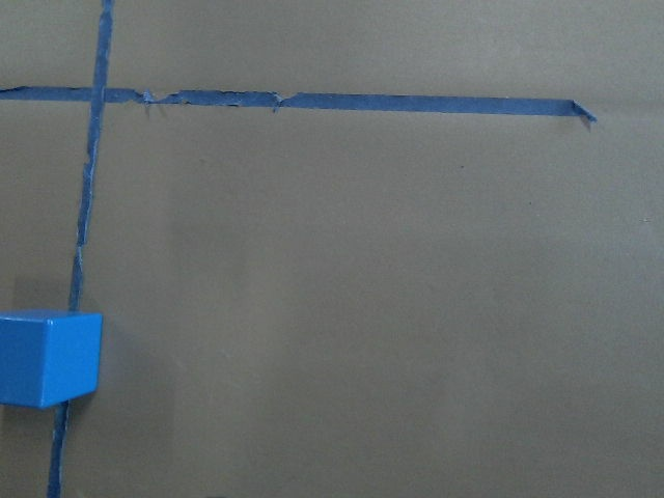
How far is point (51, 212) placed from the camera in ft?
1.079

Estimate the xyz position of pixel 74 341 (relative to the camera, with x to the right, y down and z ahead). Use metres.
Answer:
(-0.157, 0.057, 0.291)

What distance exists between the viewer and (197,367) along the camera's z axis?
12.12 inches

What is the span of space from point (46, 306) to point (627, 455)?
0.374 metres

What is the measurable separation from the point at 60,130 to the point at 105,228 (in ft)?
0.255

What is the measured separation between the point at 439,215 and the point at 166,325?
18.8 cm

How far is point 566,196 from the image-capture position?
0.930ft

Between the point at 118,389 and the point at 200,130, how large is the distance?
0.179 meters

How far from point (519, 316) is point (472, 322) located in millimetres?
27

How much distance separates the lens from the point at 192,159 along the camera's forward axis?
31.7 cm

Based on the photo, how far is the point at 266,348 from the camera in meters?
0.303

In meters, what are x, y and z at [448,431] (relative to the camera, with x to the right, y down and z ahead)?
(0.068, 0.109, 0.285)

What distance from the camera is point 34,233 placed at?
330 millimetres

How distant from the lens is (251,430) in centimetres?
30.1

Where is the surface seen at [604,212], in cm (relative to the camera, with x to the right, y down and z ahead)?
(15.8, -2.1, 28.0)

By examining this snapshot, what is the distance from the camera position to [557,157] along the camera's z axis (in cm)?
28.5

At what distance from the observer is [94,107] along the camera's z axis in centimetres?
32.9

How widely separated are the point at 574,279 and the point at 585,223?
0.034 meters

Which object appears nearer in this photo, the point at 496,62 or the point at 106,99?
the point at 496,62

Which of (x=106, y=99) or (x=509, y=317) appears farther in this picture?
(x=106, y=99)

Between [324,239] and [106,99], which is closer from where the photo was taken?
[324,239]
